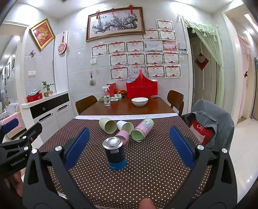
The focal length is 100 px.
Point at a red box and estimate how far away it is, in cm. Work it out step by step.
Pixel: (142, 88)
Endpoints: (126, 84), (157, 83)
Span in pixels = √((157 − 126)² + (84 − 83)²) = 31 px
True span ≈ 42.1 cm
Distance from the camera = focal length × true span / span in pixels = 100 × 42.1 / 31 = 135.8 cm
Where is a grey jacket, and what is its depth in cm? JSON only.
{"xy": [211, 124], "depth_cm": 51.1}
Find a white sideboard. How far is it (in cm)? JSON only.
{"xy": [46, 108], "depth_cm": 105.3}
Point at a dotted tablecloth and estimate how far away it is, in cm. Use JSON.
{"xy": [153, 173], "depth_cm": 25.7}
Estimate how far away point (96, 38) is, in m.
1.349
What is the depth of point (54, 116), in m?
1.204
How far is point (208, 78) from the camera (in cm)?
168.5
